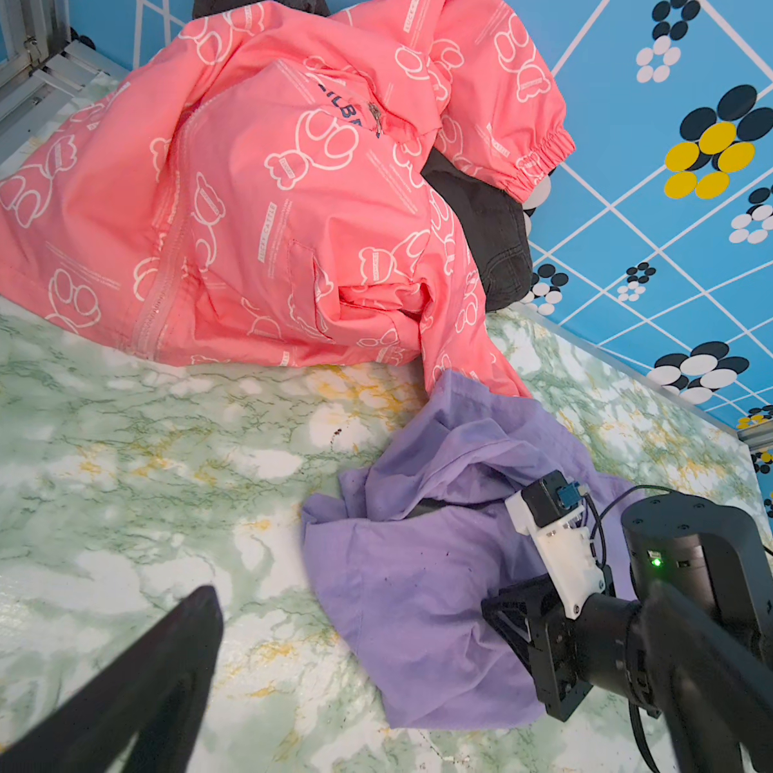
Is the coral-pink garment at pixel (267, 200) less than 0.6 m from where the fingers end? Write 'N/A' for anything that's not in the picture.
Yep
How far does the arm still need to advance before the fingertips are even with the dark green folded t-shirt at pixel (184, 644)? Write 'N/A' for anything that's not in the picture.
N/A
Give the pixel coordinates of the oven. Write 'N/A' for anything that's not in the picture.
N/A
